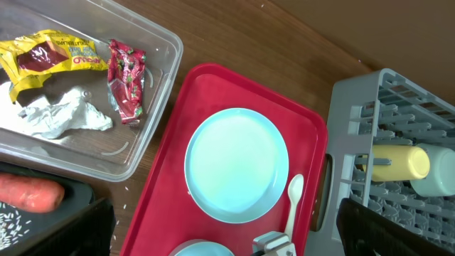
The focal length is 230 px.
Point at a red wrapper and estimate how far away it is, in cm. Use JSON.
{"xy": [126, 61], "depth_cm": 32.9}
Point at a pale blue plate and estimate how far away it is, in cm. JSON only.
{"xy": [236, 157], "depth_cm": 39.4}
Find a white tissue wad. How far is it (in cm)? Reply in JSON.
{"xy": [73, 114], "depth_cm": 30.0}
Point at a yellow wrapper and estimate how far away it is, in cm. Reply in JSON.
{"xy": [46, 52], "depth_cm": 26.8}
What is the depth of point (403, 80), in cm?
43.5
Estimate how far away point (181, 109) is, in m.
0.370
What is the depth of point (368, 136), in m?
0.392
